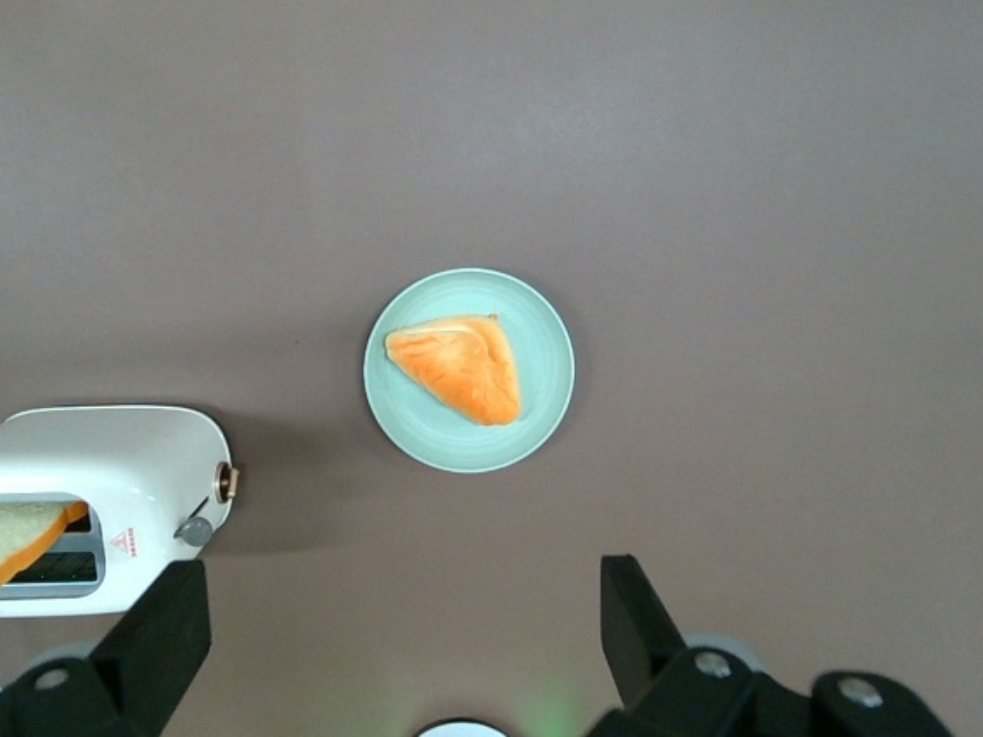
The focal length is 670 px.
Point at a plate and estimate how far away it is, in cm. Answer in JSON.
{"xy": [419, 424], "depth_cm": 65.4}
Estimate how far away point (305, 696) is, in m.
0.71
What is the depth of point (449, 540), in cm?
68.4
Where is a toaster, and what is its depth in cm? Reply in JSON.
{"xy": [151, 469], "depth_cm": 52.7}
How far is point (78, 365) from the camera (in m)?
0.65
